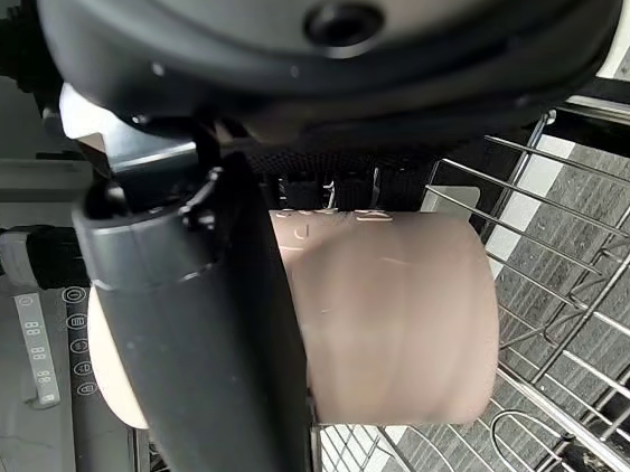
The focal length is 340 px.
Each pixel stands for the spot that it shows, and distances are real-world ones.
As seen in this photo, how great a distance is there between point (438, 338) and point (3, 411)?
0.344 meters

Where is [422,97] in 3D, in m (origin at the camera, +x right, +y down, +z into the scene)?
(0.016, -0.021, 0.053)

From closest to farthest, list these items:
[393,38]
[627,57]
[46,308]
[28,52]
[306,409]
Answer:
[393,38] → [306,409] → [28,52] → [46,308] → [627,57]

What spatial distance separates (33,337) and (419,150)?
30.9cm

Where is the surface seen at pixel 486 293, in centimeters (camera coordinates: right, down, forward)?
(4.8, 1.6, 9.6)

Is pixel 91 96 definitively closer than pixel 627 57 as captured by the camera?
Yes

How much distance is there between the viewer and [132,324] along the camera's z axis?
5.9cm

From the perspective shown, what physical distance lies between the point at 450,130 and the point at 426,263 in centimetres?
4.2

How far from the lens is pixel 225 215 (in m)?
0.059

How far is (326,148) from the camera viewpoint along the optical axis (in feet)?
0.244

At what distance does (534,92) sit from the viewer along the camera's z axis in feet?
0.185

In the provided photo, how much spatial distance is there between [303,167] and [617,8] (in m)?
0.069

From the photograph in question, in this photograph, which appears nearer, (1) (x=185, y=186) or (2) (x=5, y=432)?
(1) (x=185, y=186)

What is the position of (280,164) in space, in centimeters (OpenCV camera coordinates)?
(-1.0, -2.0, 9.7)

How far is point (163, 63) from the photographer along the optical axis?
0.048m

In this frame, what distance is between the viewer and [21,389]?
0.259m

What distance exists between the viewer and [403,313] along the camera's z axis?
93mm

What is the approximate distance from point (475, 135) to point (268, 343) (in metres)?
0.059

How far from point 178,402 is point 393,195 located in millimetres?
92

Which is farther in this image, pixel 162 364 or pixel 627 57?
pixel 627 57

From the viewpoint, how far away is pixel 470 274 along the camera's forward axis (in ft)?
0.320

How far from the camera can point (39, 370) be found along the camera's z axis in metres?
0.263

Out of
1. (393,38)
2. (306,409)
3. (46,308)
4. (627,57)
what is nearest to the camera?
(393,38)
